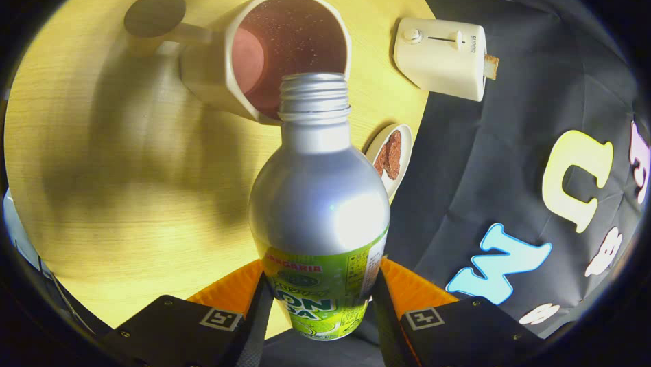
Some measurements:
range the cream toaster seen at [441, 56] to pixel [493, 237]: 61.0 centimeters
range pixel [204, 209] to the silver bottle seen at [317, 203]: 21.9 centimeters
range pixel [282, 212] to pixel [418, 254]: 74.0 centimeters
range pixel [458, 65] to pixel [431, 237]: 58.9 centimeters
